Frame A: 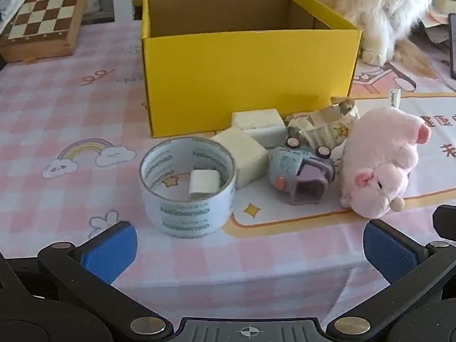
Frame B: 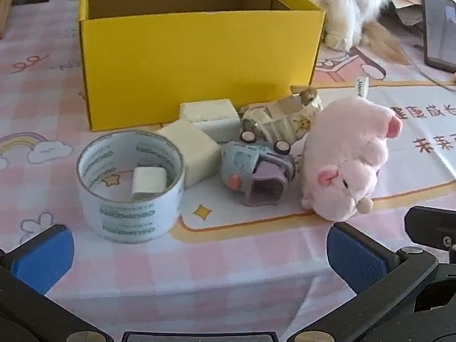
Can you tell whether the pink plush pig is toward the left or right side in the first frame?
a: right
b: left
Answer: a: right
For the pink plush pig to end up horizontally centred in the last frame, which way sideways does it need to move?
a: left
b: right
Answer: a: left
